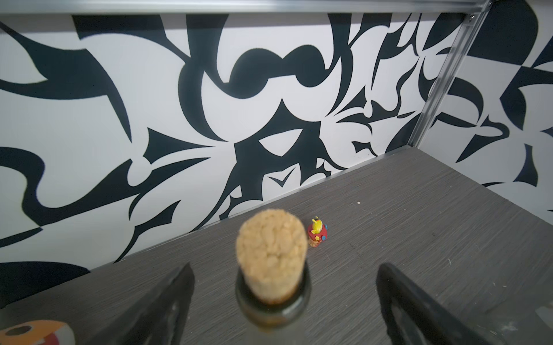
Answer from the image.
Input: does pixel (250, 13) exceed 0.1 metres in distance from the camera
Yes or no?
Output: Yes.
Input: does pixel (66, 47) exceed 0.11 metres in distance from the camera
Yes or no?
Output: Yes.
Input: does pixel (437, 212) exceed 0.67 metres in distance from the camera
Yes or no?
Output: No.
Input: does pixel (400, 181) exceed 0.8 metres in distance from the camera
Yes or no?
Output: No.
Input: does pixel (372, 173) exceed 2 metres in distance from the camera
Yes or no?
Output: No.
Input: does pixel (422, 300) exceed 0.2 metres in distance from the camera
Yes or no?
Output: No.
